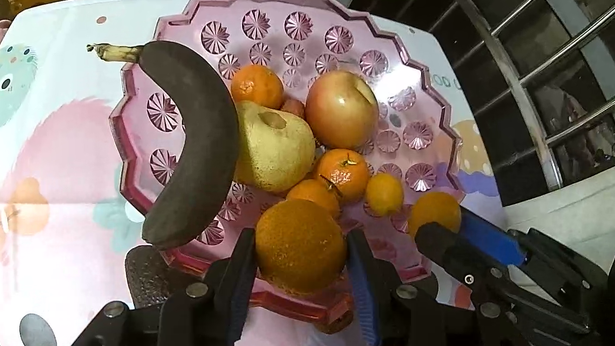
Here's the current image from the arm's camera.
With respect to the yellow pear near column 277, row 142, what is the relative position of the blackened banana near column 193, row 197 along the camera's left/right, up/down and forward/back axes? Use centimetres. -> 3.7 to the left, 2.9 down and 4.7 back
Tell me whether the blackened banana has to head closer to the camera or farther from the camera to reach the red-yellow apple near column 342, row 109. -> farther
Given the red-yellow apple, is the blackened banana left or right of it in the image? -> left
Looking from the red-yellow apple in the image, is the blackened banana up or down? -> down
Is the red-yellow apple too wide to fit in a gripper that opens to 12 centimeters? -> No
